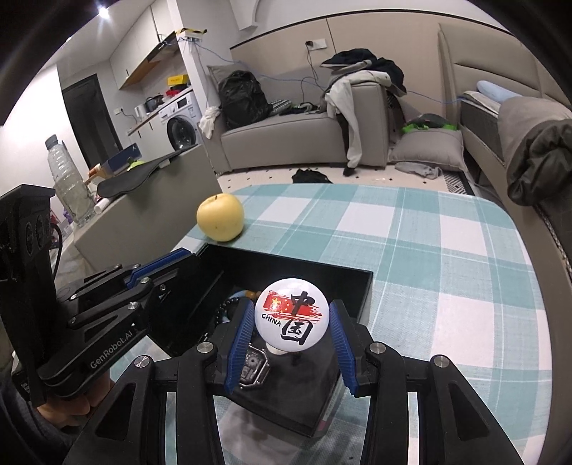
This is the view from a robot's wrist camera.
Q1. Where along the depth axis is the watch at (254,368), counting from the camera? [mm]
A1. roughly 168 mm

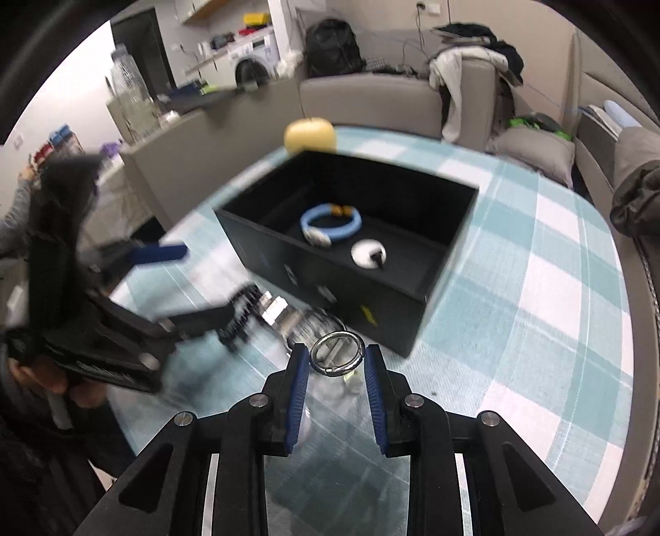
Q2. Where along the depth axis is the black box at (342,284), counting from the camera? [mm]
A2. roughly 141 mm

